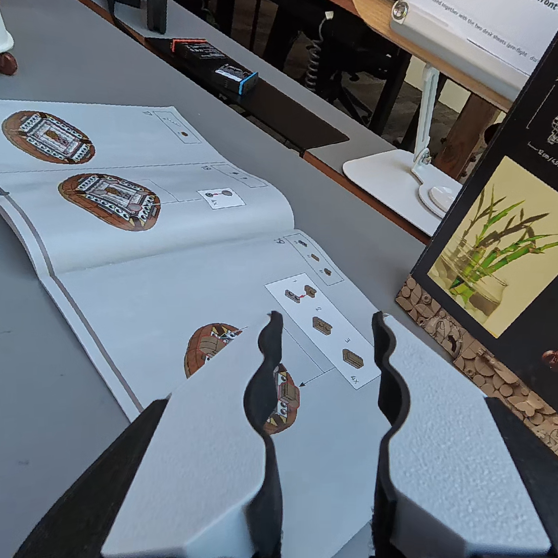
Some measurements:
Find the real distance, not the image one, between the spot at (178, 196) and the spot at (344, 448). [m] 0.197
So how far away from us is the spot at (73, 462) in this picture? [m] 0.160
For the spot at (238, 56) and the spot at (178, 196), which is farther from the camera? spot at (238, 56)
